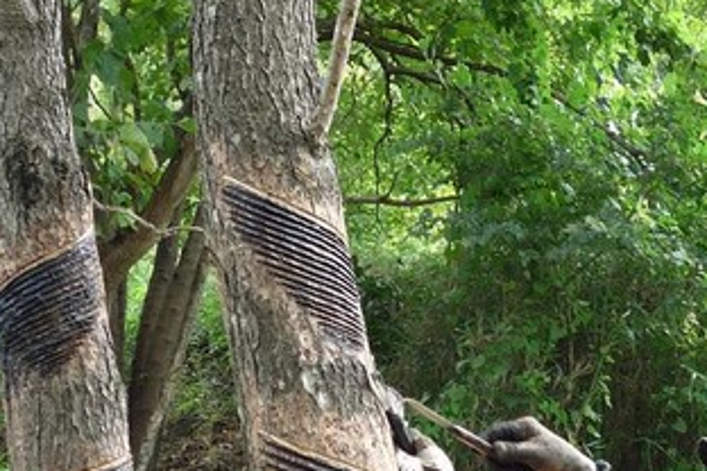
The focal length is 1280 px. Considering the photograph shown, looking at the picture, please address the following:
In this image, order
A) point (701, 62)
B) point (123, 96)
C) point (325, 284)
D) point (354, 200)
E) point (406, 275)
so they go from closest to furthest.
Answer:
point (325, 284) → point (123, 96) → point (701, 62) → point (354, 200) → point (406, 275)

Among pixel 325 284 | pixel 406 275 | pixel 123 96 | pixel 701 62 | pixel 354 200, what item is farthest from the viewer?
pixel 406 275

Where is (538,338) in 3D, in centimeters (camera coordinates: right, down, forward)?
(95, 53, 653)

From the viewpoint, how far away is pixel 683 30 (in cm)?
640

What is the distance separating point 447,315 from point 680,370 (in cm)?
132

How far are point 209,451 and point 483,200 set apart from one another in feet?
12.4

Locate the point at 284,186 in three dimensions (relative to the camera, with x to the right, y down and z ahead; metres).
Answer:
(-0.11, -0.08, 2.04)

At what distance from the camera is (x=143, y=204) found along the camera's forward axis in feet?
20.9

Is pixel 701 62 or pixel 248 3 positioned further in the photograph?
pixel 701 62

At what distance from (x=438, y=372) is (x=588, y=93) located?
5.84ft

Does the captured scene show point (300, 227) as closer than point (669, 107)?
Yes

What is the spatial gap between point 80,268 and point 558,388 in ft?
14.5

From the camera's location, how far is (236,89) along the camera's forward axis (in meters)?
2.08

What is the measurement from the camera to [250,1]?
2.13 meters

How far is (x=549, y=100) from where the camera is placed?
6732 millimetres

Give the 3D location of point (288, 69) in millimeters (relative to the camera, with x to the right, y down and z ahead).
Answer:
(-104, -270, 2107)

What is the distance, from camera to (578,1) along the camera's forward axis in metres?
7.78

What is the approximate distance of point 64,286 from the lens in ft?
8.35

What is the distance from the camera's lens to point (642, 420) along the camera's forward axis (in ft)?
22.8

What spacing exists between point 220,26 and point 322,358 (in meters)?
0.59

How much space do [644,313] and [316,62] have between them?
465 cm

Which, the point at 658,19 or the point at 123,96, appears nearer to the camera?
the point at 123,96

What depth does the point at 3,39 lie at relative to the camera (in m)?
2.63
